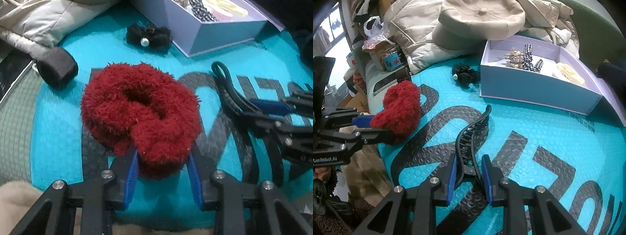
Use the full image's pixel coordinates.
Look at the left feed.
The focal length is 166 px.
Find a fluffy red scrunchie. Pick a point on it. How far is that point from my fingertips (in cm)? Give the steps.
Where the fingertips would meet: pixel (163, 140), depth ≈ 13.1 cm
Fluffy red scrunchie: pixel (140, 116), depth ≈ 11.8 cm
Forward = object depth − fingertip depth = 11.8 − 13.1 = -1.3 cm
Right of the fingertips ≈ -1.6 cm
Down from the fingertips ≈ -2.1 cm
Total distance = √(forward² + right² + down²) = √((-1.3)² + (-1.6)² + (-2.1)²) = 2.9 cm
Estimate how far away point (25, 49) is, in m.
0.16
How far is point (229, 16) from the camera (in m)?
0.31
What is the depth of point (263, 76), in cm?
25.0
